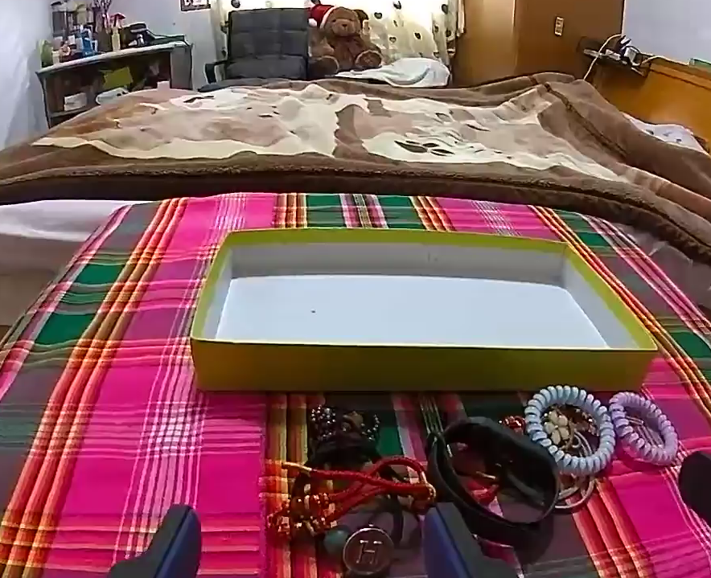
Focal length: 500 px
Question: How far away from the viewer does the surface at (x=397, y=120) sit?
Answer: Somewhere near 130.3 cm.

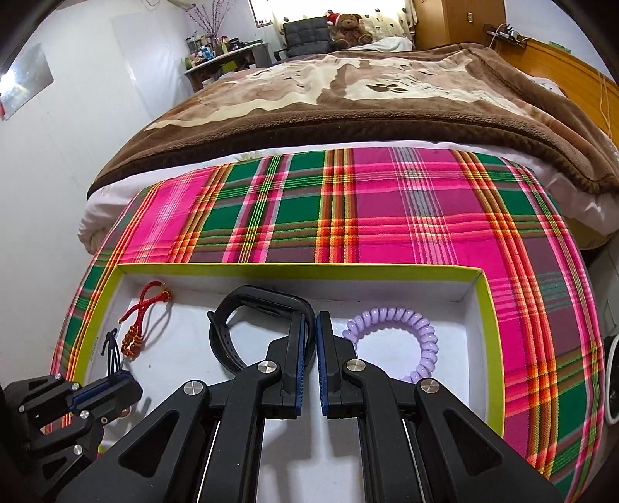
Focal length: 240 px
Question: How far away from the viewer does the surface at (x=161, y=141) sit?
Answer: Somewhere near 51.7 cm.

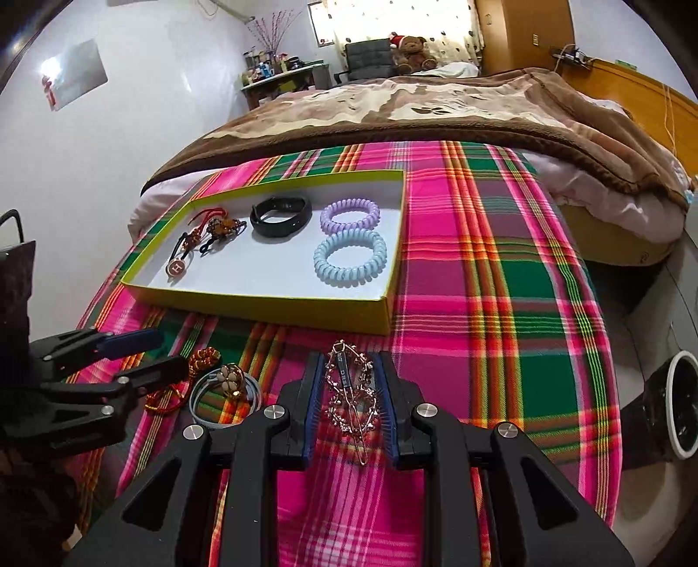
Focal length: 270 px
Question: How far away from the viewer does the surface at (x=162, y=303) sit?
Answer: Somewhere near 20.6 cm.

